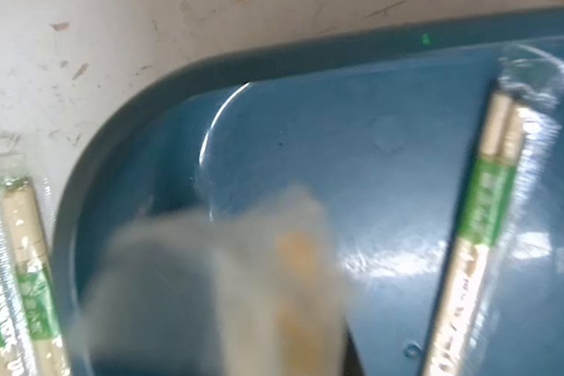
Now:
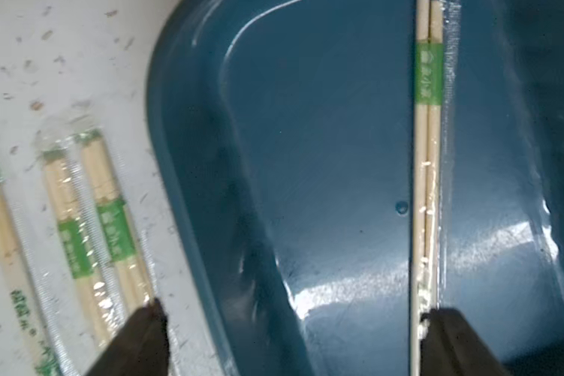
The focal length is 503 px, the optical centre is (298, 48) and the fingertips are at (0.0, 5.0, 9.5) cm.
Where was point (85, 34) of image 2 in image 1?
[21, 48]
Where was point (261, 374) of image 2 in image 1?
out of view
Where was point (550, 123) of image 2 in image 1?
out of view
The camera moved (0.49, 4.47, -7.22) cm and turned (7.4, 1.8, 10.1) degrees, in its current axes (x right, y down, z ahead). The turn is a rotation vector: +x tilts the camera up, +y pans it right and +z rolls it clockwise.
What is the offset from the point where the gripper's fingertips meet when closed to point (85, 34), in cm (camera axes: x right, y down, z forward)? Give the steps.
Match in image 1: (21, 48)
Lens distortion: small
Without the rotation = (21, 48) rotated by (-7.4, -1.8, -10.1) degrees = (6, 165)
Disparity in y = 165 - 34 = 131 px
Pixels from centre = 165 - 48 = 117 px
Depth = (focal length × move down - pixels from centre × move ahead) / disparity = (503 × 4.47 - 117 × (-7.22)) / 131 = (2248.41 - (-844.74)) / 131 = 3093.15 / 131 = 23.6 cm
Right of the camera = (x - centre x) × depth / focal length = (85 - 298) × 23.6 / 503 = -10.0 cm
Down from the camera = (y - centre y) × depth / focal length = (34 - 48) × 23.6 / 503 = -0.7 cm
From the fingertips = (right, down, depth) - fingertips = (-10.0, -0.7, 23.6) - (0.0, 5.0, 9.5) = (-10.0, -5.7, 14.1) cm
Between the fingers? no
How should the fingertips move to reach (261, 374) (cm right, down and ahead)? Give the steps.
Match in image 1: out of view, so can't triangulate
Depth ≈ 20.2 cm
Right of the camera ≈ -1.5 cm
Down from the camera ≈ 12.3 cm
From the fingertips = (right, down, depth) - fingertips = (-1.5, 12.3, 20.2) - (0.0, 5.0, 9.5) = (-1.5, 7.3, 10.7) cm
Between the fingers? no
